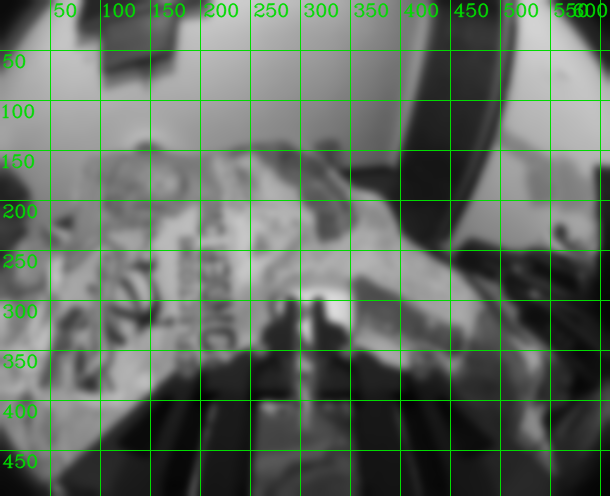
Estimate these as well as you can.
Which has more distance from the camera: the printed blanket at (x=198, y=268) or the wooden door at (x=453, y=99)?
the wooden door
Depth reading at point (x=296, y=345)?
87 mm
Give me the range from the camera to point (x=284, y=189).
580 mm
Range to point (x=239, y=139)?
1296 mm
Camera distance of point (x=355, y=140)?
1760 mm
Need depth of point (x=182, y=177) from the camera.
495 mm
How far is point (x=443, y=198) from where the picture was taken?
1707 mm
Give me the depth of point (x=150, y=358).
175 mm
